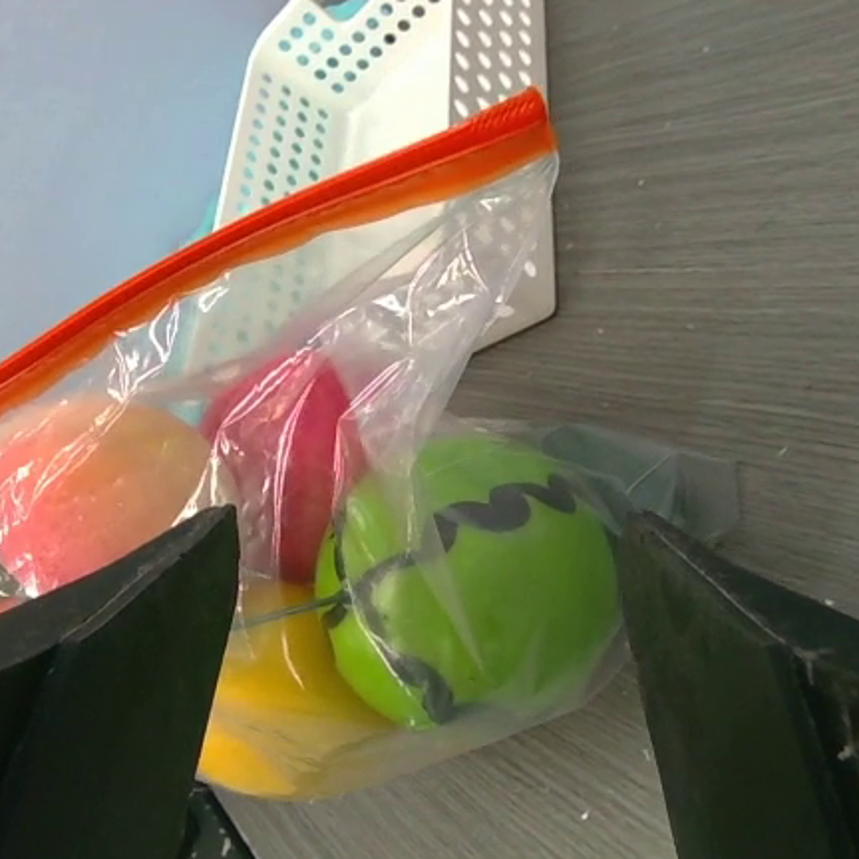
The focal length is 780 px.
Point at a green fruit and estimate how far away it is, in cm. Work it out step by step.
Location: (472, 593)
Endpoints: (452, 438), (477, 707)
Size in the image = √((477 − 452)² + (707 − 438)²) = 270 px
True size ≈ 6.7 cm
Depth = focal length × true size / size in the image = 780 × 6.7 / 270 = 19.4 cm
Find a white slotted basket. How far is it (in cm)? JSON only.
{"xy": [396, 70], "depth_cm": 54.8}
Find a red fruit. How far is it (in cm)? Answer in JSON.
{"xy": [281, 428], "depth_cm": 18.9}
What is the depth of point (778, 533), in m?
0.25
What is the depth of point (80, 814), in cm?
8.4
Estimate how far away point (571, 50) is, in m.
0.41
